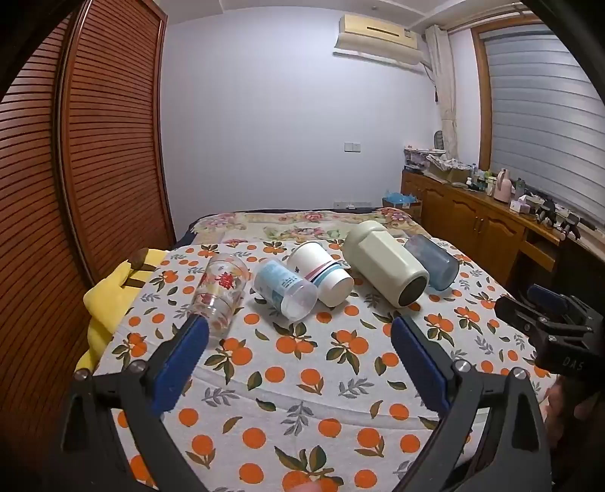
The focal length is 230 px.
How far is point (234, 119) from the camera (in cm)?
182.1
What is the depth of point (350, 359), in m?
0.237
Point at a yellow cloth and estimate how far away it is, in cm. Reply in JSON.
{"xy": [110, 299], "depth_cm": 39.1}
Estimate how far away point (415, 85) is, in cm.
180.6
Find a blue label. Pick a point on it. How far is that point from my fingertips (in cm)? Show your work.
Where the fingertips would meet: pixel (300, 312), depth ~ 13.1 cm
Blue label: pixel (275, 279), depth ~ 29.1 cm
Forward = object depth - fingertip depth = 29.1 - 13.1 = 16.0 cm
Right of the fingertips ~ -3.2 cm
Down from the fingertips ~ 0.0 cm
Total distance = sqrt(forward**2 + right**2 + down**2) = sqrt(16.0**2 + (-3.2)**2 + 0.0**2) = 16.3 cm
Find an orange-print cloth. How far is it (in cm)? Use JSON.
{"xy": [303, 379], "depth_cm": 21.5}
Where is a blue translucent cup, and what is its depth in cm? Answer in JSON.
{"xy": [433, 261], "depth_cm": 34.0}
